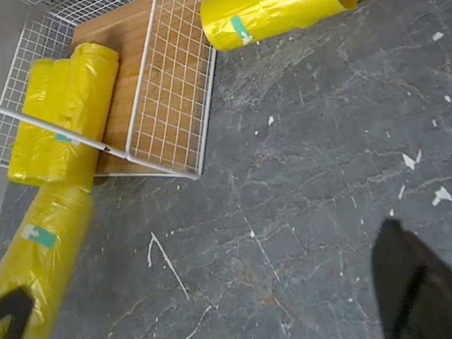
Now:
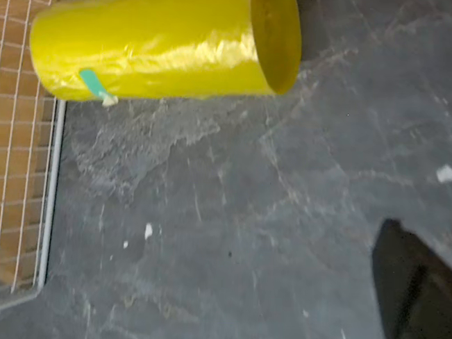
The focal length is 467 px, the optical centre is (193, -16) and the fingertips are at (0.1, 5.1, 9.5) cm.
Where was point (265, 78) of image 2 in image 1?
[340, 4]
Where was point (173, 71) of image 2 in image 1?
[288, 5]
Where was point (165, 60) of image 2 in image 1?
out of view
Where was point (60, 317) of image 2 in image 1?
[212, 190]
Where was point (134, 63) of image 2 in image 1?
[264, 7]
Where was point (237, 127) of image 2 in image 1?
[323, 47]
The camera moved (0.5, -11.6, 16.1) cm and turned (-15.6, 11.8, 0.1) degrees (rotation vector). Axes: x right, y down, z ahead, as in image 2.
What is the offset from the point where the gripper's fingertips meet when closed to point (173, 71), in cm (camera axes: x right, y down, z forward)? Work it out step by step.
Same point in image 1: (288, 5)
Lens distortion: small
With the camera's turn undone = (288, 5) rotated by (15.6, -11.8, -0.1) degrees = (191, -124)
Disparity in y = -124 - 71 = -195 px
Pixels from centre = -124 - (-16) = -108 px
Depth = (focal length * move down - pixels from centre * move ahead) / disparity = (467 * (-11.6) - (-108) * 16.1) / (-195) = (-5417.2 - (-1738.8)) / (-195) = -3678.4 / (-195) = 18.9 cm
Right of the camera ≈ -0.8 cm
Down from the camera ≈ 3.3 cm
Offset = (right, down, depth) - fingertips = (-0.8, 3.3, 18.9) - (0.1, 5.1, 9.5) = (-0.9, -1.8, 9.4) cm
Between the fingers? no
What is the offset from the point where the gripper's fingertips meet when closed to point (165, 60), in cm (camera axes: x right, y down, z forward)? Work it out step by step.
Same point in image 1: out of view, so can't triangulate
Depth ≈ 19.1 cm
Right of the camera ≈ -1.1 cm
Down from the camera ≈ 2.9 cm
Offset = (right, down, depth) - fingertips = (-1.1, 2.9, 19.1) - (0.1, 5.1, 9.5) = (-1.2, -2.2, 9.6) cm
Between the fingers? no
